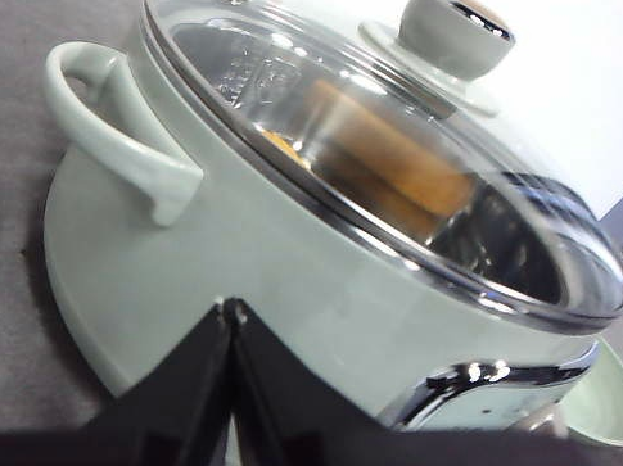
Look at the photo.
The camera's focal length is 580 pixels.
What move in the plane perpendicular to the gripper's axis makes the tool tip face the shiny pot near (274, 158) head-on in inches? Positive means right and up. (0.5, 0.9)
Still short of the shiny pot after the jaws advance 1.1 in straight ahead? yes
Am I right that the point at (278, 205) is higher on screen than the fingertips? yes
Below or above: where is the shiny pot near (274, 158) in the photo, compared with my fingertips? above
